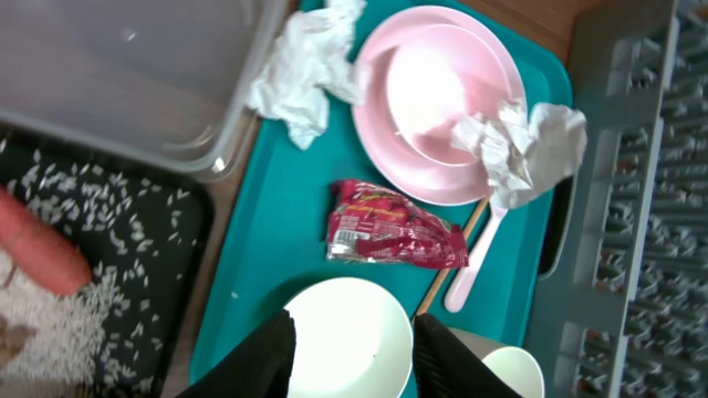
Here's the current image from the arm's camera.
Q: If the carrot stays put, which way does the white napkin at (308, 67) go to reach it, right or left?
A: left
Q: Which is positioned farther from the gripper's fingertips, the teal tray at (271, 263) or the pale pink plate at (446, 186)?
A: the pale pink plate
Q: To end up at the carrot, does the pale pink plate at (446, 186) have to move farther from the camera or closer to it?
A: closer
